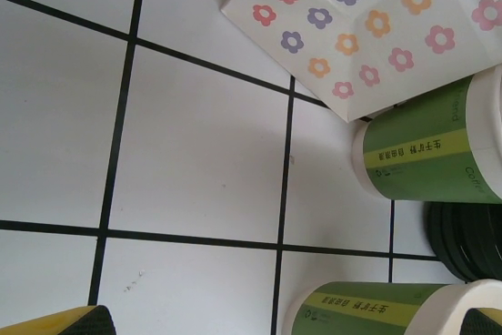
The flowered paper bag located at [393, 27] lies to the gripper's right.
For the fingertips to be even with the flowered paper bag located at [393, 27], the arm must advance 5.2 inches.
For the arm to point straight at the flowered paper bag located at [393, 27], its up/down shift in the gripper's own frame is 2.6 inches up.
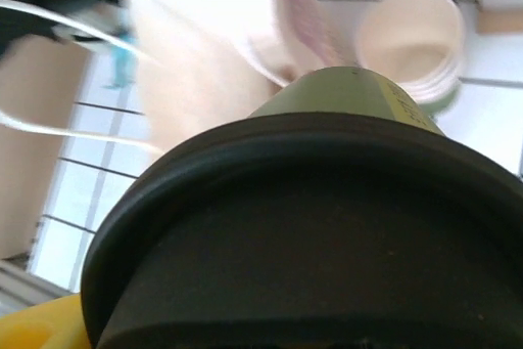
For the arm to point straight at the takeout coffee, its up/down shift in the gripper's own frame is 1.7 inches up.
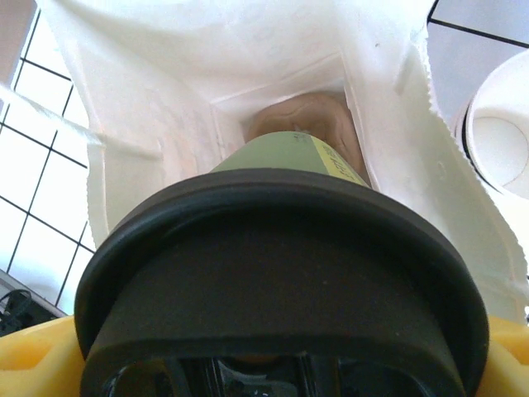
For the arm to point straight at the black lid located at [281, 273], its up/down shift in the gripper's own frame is 1.6 inches up.
